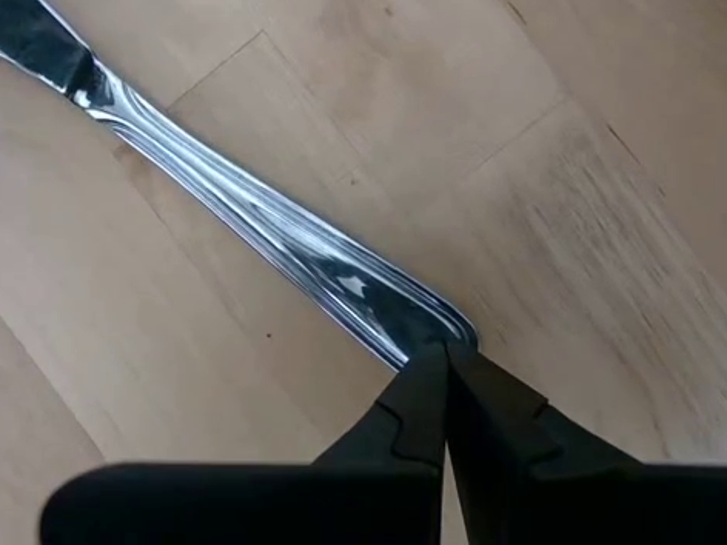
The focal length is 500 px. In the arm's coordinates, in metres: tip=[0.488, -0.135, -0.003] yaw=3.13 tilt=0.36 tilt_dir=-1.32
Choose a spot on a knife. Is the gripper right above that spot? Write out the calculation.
Knife: at (398, 316)
Where the gripper would land: (445, 352)
Offset right in the image ≈ -0.011 m
Offset up in the image ≈ 0.008 m
Image right, in the arm's axes = (cos(yaw), sin(yaw)) = (cos(3.13), sin(3.13)) = (-1.000, 0.012)
Image up, in the arm's axes = (-sin(yaw), cos(yaw)) = (-0.012, -1.000)
Move = offset right × image right + offset up × image up = -0.011 × (-1.000, 0.012) + 0.008 × (-0.012, -1.000) = (0.011, -0.008) m
Goal = tip + move = (0.488, -0.135) + (0.011, -0.008) = (0.499, -0.143) m
Length of the move = √(0.011² + (-0.008)²) = 0.014 m
Lined up (within 0.02 m)? 0.014 < 0.02, so yes
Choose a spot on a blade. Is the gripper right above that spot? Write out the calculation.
Blade: at (6, 19)
Where the gripper would land: (445, 352)
Offset right in the image ≈ -0.100 m
Offset up in the image ≈ 0.075 m
Image right, in the arm's axes = (cos(yaw), sin(yaw)) = (cos(3.13), sin(3.13)) = (-1.000, 0.012)
Image up, in the arm's axes = (-sin(yaw), cos(yaw)) = (-0.012, -1.000)
Move = offset right × image right + offset up × image up = -0.100 × (-1.000, 0.012) + 0.075 × (-0.012, -1.000) = (0.099, -0.076) m
Goal = tip + move = (0.488, -0.135) + (0.099, -0.076) = (0.587, -0.211) m
Length of the move = √(0.099² + (-0.076)²) = 0.125 m
Lined up (within 0.02 m)? 0.125 ≥ 0.02, so no
